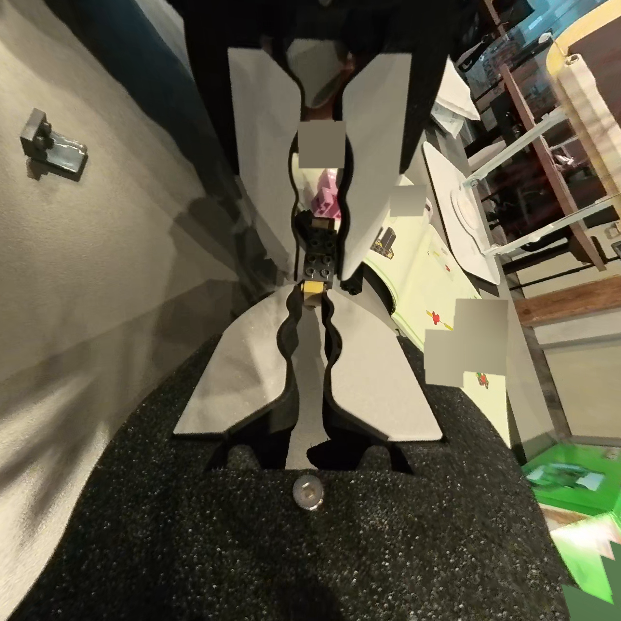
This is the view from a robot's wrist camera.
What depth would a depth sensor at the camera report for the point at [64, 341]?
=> 0.096 meters
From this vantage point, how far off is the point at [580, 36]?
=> 0.323 meters
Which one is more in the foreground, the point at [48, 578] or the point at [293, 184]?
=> the point at [48, 578]
